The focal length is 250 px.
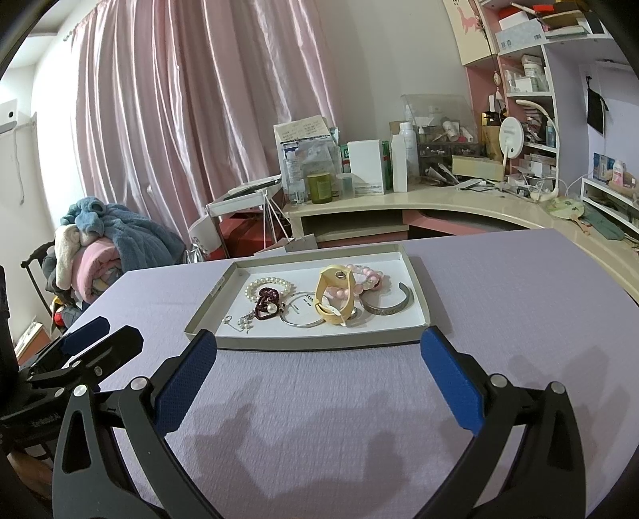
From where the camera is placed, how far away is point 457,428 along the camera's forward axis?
0.14 meters

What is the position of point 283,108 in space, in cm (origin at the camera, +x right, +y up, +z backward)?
(-16.1, 68.4, -95.5)

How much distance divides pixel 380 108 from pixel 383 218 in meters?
0.56

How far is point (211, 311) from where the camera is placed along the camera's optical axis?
339mm

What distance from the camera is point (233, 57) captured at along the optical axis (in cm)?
77.4

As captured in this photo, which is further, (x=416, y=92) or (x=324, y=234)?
(x=416, y=92)

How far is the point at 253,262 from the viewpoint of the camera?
438 mm

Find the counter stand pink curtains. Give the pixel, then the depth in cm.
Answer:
(192, 120), 90.6 cm

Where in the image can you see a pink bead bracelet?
[370, 278]

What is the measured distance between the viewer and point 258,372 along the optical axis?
0.800 ft

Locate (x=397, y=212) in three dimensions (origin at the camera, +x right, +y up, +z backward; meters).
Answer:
(0.276, 0.165, -0.822)

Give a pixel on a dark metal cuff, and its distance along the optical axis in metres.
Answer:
(387, 302), 0.309 metres

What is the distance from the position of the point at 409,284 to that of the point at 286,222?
538 mm

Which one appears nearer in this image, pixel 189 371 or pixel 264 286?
pixel 189 371

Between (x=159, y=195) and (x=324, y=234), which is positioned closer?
(x=324, y=234)

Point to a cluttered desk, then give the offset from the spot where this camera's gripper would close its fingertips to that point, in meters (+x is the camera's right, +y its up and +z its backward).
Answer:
[439,200], offset (0.374, 0.222, -0.556)

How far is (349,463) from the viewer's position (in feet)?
0.47

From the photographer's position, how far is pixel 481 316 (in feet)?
0.81

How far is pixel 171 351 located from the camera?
0.29 meters

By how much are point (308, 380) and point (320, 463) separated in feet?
0.30

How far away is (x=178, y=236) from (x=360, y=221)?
987mm
